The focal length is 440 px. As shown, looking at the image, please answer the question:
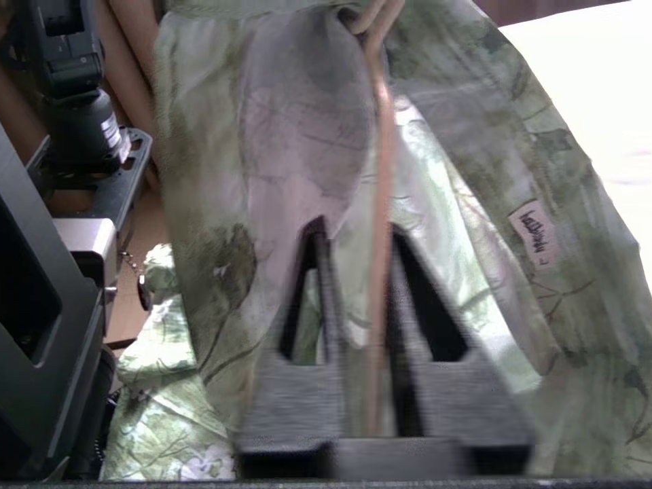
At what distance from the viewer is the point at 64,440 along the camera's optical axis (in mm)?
376

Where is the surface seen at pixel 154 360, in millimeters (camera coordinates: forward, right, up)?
(369, -147, -99)

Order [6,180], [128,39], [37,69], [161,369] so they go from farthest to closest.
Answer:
[128,39], [37,69], [161,369], [6,180]

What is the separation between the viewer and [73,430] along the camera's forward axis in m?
0.392

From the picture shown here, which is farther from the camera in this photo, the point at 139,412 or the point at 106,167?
the point at 106,167

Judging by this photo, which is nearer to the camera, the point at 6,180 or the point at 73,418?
the point at 6,180

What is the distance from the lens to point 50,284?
1.201 ft

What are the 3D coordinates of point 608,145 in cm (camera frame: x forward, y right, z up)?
(46.8, 30.3, 10.6)

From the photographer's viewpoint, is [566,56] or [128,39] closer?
[566,56]

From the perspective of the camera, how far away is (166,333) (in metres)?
0.393

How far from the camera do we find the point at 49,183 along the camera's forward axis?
1.899ft

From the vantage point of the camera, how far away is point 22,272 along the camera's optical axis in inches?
13.60

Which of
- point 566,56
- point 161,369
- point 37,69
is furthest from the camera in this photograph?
point 566,56

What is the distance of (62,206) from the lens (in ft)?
1.807

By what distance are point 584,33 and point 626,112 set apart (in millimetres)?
218

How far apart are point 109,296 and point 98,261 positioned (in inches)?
1.71

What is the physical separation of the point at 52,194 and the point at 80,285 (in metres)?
0.222

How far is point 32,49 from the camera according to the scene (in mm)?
498

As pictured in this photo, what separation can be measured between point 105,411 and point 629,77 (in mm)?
759

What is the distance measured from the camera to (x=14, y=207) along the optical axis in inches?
12.34

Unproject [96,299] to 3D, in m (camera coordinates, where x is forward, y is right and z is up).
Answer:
(0.458, -0.244, -0.059)

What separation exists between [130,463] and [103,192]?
365mm

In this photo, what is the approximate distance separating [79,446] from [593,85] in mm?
732
